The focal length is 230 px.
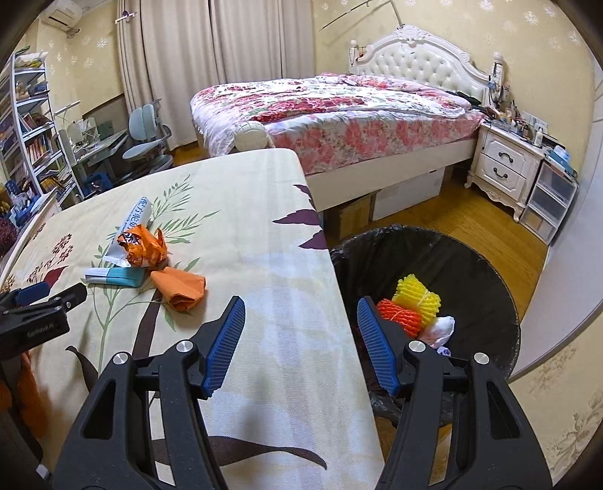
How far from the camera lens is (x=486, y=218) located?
1.193m

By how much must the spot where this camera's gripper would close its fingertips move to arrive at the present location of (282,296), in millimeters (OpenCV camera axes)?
(-17, 4, 45)

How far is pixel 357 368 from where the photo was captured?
0.135 m

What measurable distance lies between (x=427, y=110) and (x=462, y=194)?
2.640 ft

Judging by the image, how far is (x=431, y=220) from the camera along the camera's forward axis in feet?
3.958

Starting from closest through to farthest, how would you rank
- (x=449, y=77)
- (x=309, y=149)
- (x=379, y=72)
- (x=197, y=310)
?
(x=197, y=310)
(x=309, y=149)
(x=449, y=77)
(x=379, y=72)

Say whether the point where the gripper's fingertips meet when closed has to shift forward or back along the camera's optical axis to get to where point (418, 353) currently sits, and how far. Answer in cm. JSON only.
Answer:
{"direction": "back", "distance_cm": 6.0}

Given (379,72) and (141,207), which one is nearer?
(141,207)

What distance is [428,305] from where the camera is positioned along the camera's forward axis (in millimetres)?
277

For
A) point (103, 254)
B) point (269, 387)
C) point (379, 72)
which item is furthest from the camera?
point (379, 72)

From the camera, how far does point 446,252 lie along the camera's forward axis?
30.1 cm

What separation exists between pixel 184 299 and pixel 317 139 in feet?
2.225

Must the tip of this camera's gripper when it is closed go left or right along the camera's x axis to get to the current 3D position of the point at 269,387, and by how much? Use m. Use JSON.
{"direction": "left", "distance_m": 0.022}

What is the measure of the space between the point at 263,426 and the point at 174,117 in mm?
3031

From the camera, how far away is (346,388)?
124mm

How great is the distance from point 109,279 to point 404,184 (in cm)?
127.6

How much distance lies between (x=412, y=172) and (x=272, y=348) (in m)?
1.183

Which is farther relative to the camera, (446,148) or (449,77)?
(449,77)

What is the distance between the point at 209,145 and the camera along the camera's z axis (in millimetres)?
662

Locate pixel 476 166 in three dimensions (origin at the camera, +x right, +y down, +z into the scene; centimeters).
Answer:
(129.4, -57.0, 130.4)

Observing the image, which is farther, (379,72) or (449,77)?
(379,72)

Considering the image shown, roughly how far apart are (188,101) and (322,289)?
9.678 feet

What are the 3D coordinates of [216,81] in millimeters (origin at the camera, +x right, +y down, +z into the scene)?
(-1026, -1941, 2165)

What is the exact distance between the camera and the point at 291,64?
2439mm

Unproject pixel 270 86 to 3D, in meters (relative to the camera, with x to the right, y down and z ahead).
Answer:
(-0.282, -1.403, 1.732)

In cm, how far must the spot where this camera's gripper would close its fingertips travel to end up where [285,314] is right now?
3.9

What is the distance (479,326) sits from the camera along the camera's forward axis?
235mm
